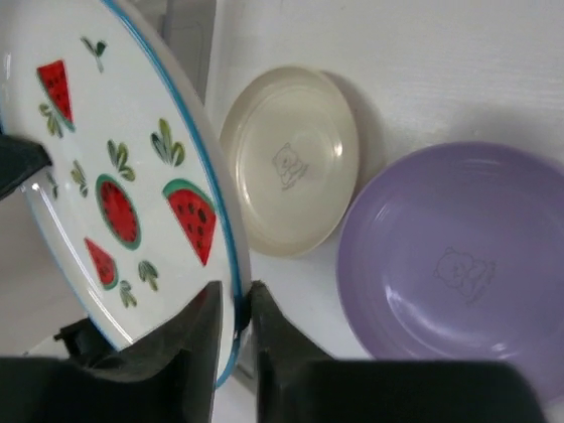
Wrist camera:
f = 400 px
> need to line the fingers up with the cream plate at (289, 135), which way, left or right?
right
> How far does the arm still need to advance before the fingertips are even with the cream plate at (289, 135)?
about 27.8 centimetres
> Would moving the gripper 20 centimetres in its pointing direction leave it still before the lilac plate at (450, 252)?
no
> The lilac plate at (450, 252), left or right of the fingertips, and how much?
16.3 centimetres right
